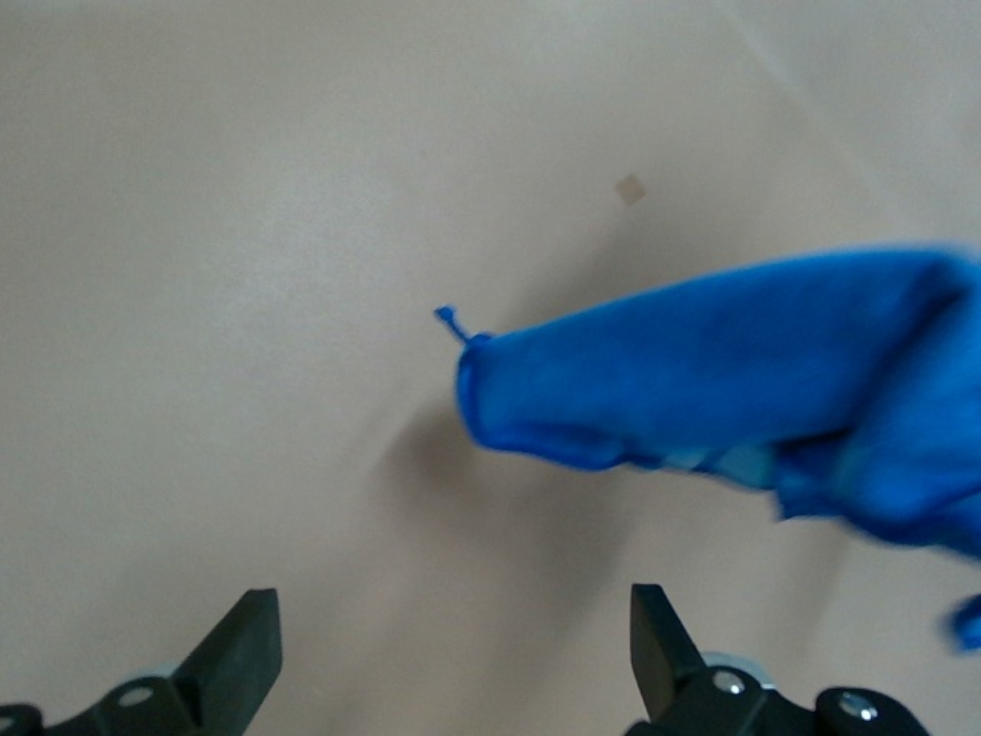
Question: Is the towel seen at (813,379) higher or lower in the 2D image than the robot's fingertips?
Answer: In the 2D image, the towel seen at (813,379) appears higher than the robot's fingertips.

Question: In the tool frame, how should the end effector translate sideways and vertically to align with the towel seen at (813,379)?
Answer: The gripper should go 0.127 m right and 0.056 m up.

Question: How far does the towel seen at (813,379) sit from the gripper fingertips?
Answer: About 0.150 m from the towel seen at (813,379).

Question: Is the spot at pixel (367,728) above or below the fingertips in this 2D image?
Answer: The spot at pixel (367,728) appears below the fingertips in the 2D image.

